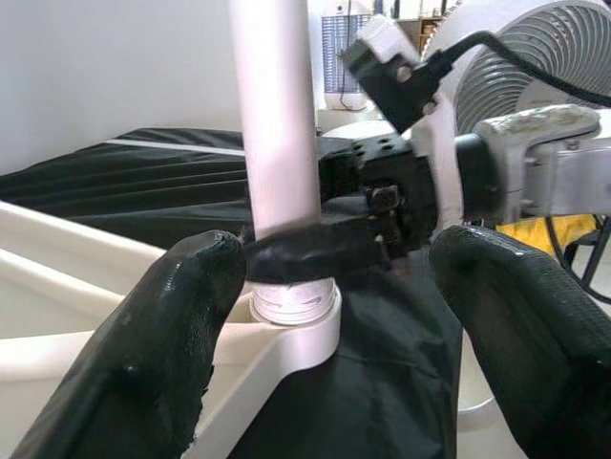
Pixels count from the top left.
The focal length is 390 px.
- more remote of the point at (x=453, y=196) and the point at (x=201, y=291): The point at (x=453, y=196).
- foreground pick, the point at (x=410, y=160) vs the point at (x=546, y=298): The point at (x=546, y=298).
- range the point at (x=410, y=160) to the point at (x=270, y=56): 3 inches.
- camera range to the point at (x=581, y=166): 8 inches.
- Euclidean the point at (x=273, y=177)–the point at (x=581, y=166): 6 inches.
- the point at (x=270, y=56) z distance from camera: 6 inches.
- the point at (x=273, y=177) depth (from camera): 7 inches.
